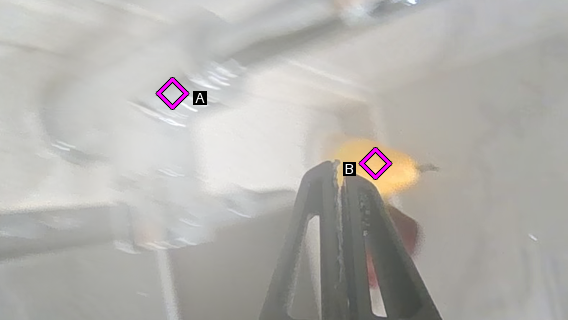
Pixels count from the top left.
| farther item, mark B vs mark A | mark B |
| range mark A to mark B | 11 inches |
